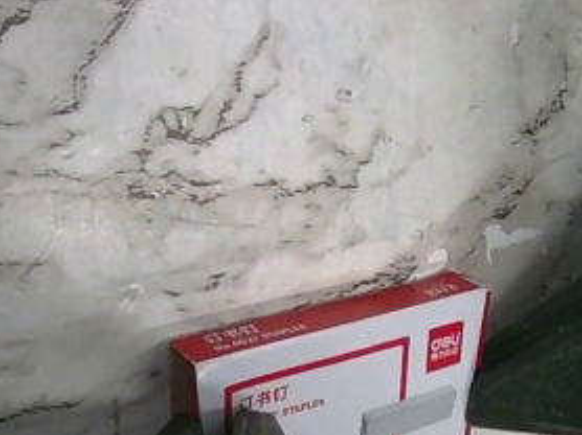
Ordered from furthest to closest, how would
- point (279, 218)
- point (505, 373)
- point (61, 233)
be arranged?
point (505, 373), point (279, 218), point (61, 233)

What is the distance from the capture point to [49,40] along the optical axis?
11.9 centimetres

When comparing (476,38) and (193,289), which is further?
(476,38)

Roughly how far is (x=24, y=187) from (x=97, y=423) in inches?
1.74

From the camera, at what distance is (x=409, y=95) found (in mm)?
160

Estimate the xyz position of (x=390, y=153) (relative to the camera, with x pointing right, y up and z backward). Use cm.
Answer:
(1.9, 1.2, -16.1)

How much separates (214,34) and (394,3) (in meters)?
0.04

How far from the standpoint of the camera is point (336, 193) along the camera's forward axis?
0.16 meters

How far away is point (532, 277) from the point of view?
19.8cm

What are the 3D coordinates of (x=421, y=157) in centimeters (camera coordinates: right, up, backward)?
(2.6, 1.1, -16.6)

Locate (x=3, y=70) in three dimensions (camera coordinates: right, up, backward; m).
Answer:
(-0.040, 0.020, -0.116)

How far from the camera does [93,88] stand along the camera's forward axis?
0.12 meters

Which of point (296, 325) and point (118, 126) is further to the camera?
point (296, 325)

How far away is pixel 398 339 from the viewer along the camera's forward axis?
161 mm

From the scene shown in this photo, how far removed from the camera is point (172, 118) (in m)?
0.13

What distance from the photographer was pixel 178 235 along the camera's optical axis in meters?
0.14

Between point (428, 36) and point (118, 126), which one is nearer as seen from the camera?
point (118, 126)

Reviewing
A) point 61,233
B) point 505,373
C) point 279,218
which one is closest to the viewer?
point 61,233

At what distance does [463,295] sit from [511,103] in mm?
42

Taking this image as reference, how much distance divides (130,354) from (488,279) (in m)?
0.09

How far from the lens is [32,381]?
13.0cm

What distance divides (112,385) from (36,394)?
0.01 metres

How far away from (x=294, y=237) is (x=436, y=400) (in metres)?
0.05
